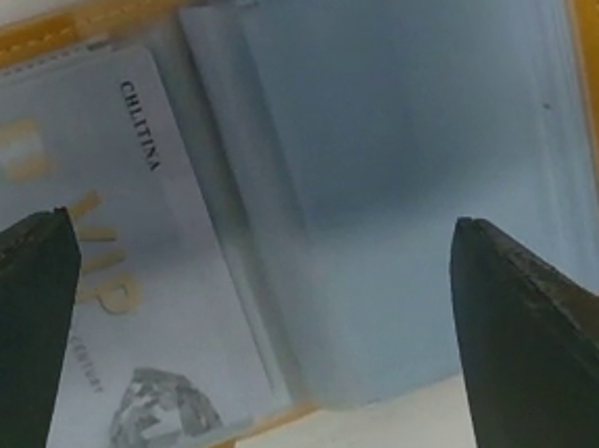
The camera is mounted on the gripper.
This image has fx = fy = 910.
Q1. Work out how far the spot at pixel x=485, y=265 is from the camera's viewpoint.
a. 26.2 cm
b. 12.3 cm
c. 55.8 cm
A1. b

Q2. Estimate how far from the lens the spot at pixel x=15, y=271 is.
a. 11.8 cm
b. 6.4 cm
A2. a

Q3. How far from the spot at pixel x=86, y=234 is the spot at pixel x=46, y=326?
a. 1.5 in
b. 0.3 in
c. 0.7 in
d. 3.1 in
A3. a

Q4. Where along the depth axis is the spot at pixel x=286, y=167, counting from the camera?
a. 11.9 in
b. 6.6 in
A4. b

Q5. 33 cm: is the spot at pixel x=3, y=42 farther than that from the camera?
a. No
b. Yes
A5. a

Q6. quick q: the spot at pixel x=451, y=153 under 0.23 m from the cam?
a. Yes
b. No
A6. a

